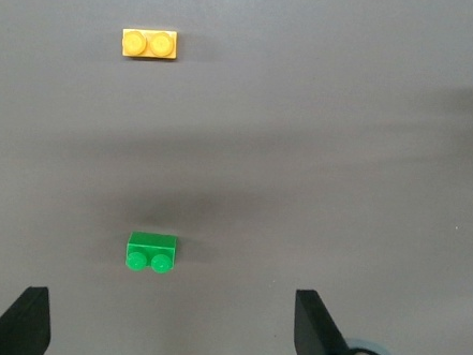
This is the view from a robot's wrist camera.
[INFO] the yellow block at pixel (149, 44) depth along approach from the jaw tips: 0.331 m
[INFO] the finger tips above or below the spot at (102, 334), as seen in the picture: Above
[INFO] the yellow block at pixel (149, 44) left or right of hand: Left
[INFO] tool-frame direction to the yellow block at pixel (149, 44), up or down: Up
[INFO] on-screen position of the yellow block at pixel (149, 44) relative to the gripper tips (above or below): Above
